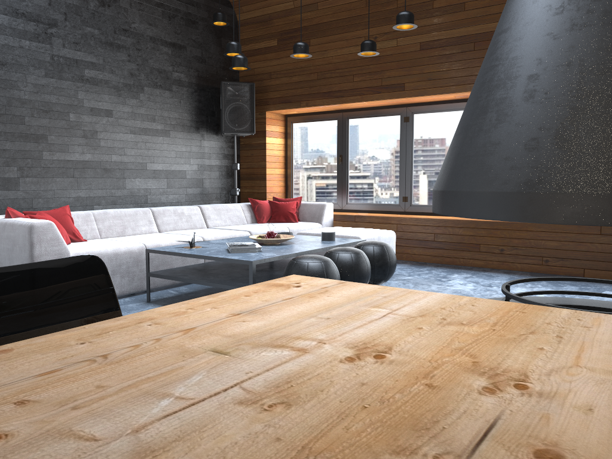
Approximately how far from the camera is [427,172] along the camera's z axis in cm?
674

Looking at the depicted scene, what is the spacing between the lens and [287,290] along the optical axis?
1205 millimetres

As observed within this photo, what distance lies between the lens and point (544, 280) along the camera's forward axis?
7.49 feet

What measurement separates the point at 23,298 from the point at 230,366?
0.47m

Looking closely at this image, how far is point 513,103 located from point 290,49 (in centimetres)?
599

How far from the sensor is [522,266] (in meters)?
5.71

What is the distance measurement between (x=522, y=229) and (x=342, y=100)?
108 inches

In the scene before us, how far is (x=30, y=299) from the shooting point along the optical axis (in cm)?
96

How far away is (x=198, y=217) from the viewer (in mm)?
5972

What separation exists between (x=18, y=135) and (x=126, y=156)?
126 centimetres

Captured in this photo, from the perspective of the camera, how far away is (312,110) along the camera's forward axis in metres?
7.42

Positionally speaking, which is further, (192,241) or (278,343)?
(192,241)

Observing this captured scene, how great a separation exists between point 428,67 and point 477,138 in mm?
4728

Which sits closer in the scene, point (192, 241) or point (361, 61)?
point (192, 241)

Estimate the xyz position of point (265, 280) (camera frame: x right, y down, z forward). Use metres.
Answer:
(-0.30, 0.38, 3.93)

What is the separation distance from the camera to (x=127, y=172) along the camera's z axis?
6.29 m

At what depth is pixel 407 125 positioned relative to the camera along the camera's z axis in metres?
6.83

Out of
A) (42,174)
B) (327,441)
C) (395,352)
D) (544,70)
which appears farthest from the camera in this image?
(42,174)

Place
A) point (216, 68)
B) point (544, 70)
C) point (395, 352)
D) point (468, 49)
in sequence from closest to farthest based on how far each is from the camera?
point (395, 352) < point (544, 70) < point (468, 49) < point (216, 68)

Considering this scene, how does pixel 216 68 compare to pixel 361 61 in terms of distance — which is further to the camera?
pixel 216 68

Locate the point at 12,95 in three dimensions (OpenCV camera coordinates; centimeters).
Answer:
(-287, -129, 517)

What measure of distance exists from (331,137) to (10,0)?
411 cm

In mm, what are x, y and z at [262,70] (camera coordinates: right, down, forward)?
(-616, -2241, 7537)
